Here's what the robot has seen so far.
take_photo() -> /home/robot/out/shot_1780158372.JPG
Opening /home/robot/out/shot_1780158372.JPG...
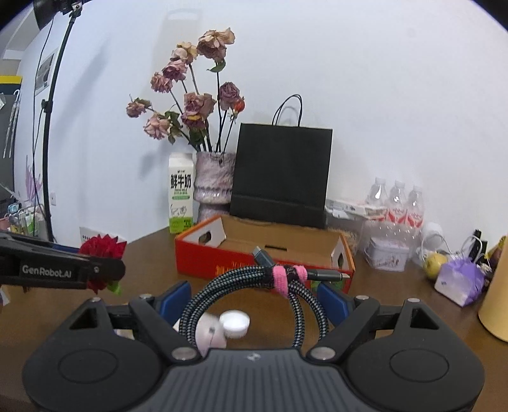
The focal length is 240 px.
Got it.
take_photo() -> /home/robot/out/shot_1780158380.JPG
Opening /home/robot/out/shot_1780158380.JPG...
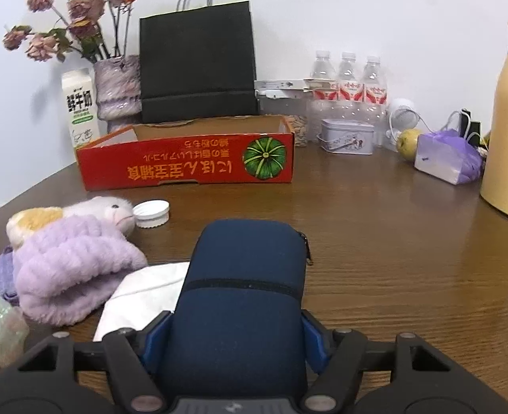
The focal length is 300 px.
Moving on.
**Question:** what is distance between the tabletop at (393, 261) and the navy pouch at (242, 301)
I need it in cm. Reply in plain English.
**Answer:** I get 17.3 cm.

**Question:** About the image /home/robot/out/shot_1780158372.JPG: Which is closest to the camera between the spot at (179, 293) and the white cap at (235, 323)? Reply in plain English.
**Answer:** The spot at (179, 293) is closer to the camera.

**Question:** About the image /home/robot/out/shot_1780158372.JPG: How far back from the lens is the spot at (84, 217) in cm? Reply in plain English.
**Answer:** About 105.3 cm.

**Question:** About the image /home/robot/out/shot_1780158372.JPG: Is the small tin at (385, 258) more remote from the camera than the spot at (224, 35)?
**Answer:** yes

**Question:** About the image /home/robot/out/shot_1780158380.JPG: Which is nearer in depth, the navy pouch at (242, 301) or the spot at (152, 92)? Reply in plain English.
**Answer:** The closer one is the navy pouch at (242, 301).

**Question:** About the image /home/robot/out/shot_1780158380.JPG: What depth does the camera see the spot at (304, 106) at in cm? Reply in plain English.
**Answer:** 59.8 cm from the camera.

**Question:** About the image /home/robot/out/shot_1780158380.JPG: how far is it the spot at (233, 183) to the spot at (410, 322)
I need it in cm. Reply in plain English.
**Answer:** Around 30.3 cm, point to point.

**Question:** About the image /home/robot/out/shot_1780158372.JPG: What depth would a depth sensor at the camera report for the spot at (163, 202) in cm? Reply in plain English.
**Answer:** It's about 86.4 cm away.

